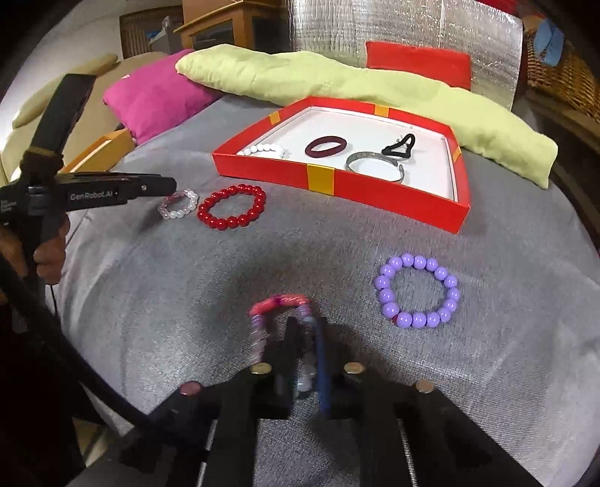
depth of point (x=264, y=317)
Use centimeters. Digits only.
13.1
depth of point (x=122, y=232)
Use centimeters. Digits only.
19.3
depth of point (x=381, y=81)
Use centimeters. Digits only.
31.3
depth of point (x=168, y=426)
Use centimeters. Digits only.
4.4
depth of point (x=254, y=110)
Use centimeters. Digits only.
41.0
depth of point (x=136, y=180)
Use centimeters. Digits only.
14.5
